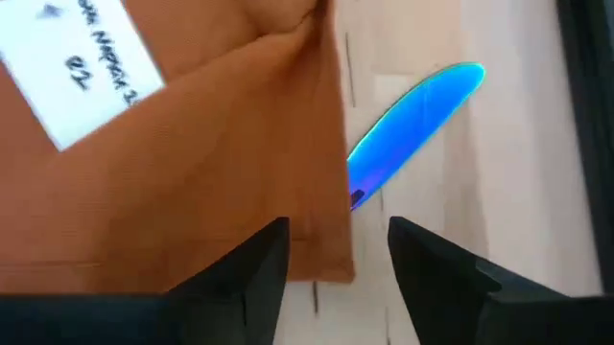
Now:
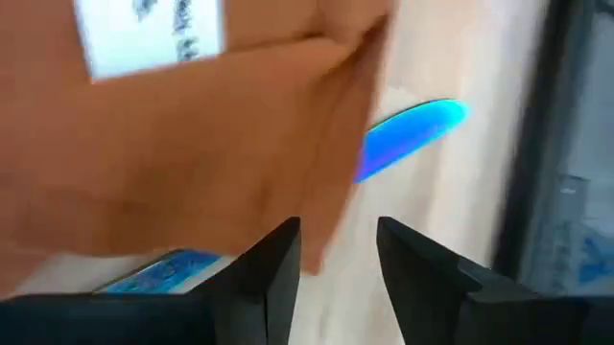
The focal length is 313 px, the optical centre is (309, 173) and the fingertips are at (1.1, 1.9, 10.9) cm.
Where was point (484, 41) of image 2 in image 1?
out of view
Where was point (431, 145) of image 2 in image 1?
[453, 117]
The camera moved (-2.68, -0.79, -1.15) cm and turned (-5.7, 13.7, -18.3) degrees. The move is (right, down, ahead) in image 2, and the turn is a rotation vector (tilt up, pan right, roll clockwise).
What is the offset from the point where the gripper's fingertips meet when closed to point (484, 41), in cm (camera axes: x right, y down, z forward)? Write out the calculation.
In image 1: out of view, so can't triangulate
Depth by eye ≈ 17.7 cm
Right of the camera ≈ 10.1 cm
Down from the camera ≈ -7.6 cm
Offset = (right, down, depth) - fingertips = (10.1, -7.6, 17.7) - (1.1, 1.9, 10.9) = (9.0, -9.5, 6.8) cm
Is that point where the fingertips would close? no
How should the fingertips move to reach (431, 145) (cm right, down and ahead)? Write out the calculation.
In image 1: (453, 117)
Lens distortion: small
Without the rotation = (453, 117) rotated by (5.7, -13.7, 18.3) degrees = (386, 124)
Parallax in x = 386 - 431 = -45 px
Pixels from centre = 386 - 309 = 77 px
Depth = (focal length × move right - pixels from centre × move ahead) / parallax = (313 × (-2.68) - 77 × (-1.15)) / (-45) = (-838.84 - (-88.55)) / (-45) = -750.29 / (-45) = 16.7 cm
Right of the camera = (x - centre x) × depth / focal length = (431 - 309) × 16.7 / 313 = 6.5 cm
Down from the camera = (y - centre y) × depth / focal length = (145 - 173) × 16.7 / 313 = -1.5 cm
Offset = (right, down, depth) - fingertips = (6.5, -1.5, 16.7) - (1.1, 1.9, 10.9) = (5.4, -3.4, 5.8) cm
Is that point where the fingertips would close? no
